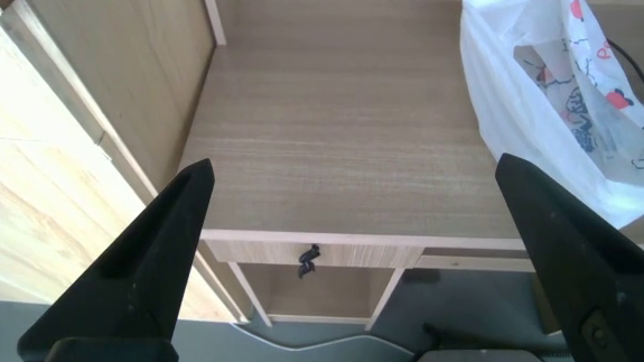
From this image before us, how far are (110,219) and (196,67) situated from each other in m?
0.24

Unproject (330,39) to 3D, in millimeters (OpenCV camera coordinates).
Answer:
(14, -226, 599)

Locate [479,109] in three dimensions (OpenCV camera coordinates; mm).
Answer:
(197, -89, 465)

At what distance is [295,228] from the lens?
407mm

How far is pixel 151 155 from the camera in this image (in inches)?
16.41

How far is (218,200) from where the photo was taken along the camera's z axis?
42.8 cm

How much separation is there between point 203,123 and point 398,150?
0.844ft

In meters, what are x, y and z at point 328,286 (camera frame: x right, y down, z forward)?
(0.017, 0.275, 0.967)

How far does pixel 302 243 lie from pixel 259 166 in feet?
0.36

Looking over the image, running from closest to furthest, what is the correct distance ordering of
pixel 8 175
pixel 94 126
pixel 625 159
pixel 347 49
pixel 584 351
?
pixel 584 351 → pixel 94 126 → pixel 8 175 → pixel 625 159 → pixel 347 49

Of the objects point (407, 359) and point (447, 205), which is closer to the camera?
point (447, 205)

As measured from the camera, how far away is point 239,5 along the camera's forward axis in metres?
0.65

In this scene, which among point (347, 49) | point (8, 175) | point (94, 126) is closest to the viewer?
point (94, 126)

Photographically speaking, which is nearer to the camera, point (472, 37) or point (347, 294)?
point (472, 37)

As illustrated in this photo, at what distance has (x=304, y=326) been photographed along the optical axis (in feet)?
3.30

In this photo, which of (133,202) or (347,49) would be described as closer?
(133,202)

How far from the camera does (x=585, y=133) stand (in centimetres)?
48.7

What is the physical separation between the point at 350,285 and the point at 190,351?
0.45m

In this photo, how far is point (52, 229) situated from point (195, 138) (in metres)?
0.24

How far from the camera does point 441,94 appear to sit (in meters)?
0.54

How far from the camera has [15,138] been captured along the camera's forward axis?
1.090ft

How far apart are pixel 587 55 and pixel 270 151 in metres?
0.42

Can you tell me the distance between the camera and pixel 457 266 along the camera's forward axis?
53.4 centimetres
